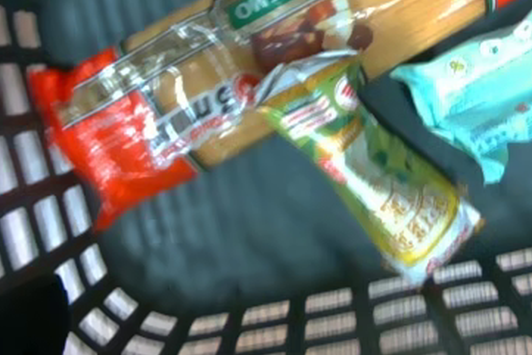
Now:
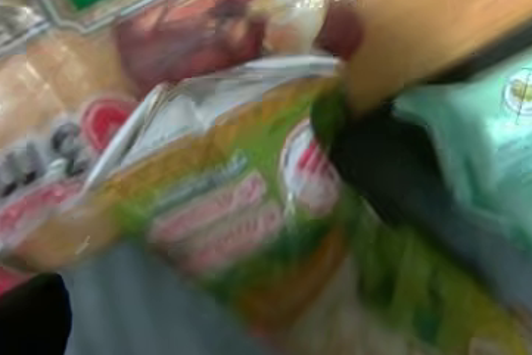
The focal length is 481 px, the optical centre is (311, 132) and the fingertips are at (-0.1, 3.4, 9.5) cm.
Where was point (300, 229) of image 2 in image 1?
[341, 118]
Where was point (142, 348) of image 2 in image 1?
[251, 210]
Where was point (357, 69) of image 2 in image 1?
[369, 56]
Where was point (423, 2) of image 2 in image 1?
[403, 21]
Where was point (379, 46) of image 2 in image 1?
[380, 44]
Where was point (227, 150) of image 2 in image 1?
[313, 88]
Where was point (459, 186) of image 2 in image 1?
[426, 117]
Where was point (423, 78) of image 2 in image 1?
[405, 60]
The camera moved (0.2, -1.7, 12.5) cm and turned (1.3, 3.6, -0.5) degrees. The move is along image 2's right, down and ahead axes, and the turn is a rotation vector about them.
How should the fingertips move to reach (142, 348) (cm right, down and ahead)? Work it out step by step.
Same point in image 1: (251, 210)
Lens distortion: small
Without the rotation = (251, 210) rotated by (-1.3, -3.6, 0.5) degrees = (219, 221)
Shift in y = 221 - 348 = -127 px
Pixels from centre = 221 - 132 = 89 px
Depth = (focal length * move down - pixels from centre * move ahead) / shift = (481 * (-1.7) - 89 * 12.5) / (-127) = (-817.7 - 1112.5) / (-127) = -1930.2 / (-127) = 15.2 cm
Right of the camera = (x - centre x) * depth / focal length = (142 - 311) * 15.2 / 481 = -5.3 cm
Down from the camera = (y - centre y) * depth / focal length = (348 - 132) * 15.2 / 481 = 6.8 cm
Offset = (right, down, depth) - fingertips = (-5.3, 6.8, 15.2) - (-0.1, 3.4, 9.5) = (-5.2, 3.4, 5.7) cm
Would the fingertips close on that exact spot? no
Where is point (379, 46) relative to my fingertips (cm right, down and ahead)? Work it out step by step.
Same point in image 1: (380, 44)
Lens distortion: small
Without the rotation = (380, 44) rotated by (-1.3, -3.6, 0.5) degrees = (350, 56)
Shift in x = 350 - 379 = -29 px
Pixels from centre = 350 - 311 = 39 px
Depth = (focal length * move right - pixels from centre * move ahead) / shift = (481 * 0.2 - 39 * 12.5) / (-29) = (96.2 - 487.5) / (-29) = -391.3 / (-29) = 13.5 cm
Right of the camera = (x - centre x) * depth / focal length = (379 - 311) * 13.5 / 481 = 1.9 cm
Down from the camera = (y - centre y) * depth / focal length = (46 - 132) * 13.5 / 481 = -2.4 cm
Offset = (right, down, depth) - fingertips = (1.9, -2.4, 13.5) - (-0.1, 3.4, 9.5) = (2.0, -5.8, 4.0) cm
Would the fingertips close on that exact spot? no
